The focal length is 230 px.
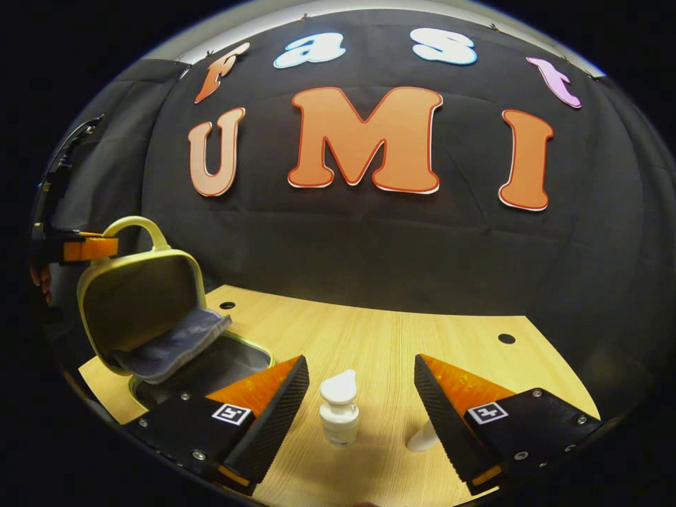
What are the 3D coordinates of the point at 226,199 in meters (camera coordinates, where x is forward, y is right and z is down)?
(0.609, -0.339, -0.185)

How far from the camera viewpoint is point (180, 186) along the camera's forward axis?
2.107 ft

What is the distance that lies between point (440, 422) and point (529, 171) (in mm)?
595

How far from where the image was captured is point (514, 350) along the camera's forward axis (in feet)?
1.27

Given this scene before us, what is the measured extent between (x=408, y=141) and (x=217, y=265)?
72.4 centimetres

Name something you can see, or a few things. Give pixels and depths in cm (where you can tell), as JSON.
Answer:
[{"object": "white pump bottle", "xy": [339, 415]}, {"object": "white tube", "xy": [423, 438]}, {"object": "grey lining pocket", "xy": [170, 345]}, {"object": "handle", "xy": [146, 224]}, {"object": "wooden table", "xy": [384, 345], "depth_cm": 47.9}]

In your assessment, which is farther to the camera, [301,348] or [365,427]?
[301,348]

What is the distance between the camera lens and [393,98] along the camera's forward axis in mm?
400

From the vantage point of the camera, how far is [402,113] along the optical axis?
408mm

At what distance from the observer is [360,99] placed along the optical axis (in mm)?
422

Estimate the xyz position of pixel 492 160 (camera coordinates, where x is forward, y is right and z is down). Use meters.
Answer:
(0.389, 0.347, -0.250)

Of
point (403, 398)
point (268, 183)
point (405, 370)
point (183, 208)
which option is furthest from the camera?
point (183, 208)

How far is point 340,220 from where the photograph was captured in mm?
550

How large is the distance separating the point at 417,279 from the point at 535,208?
388 mm

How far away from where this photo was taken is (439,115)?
38.7cm

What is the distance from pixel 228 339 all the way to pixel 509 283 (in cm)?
71.6

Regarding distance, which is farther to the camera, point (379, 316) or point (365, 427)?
point (379, 316)

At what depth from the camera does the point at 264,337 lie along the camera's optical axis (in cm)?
49.9
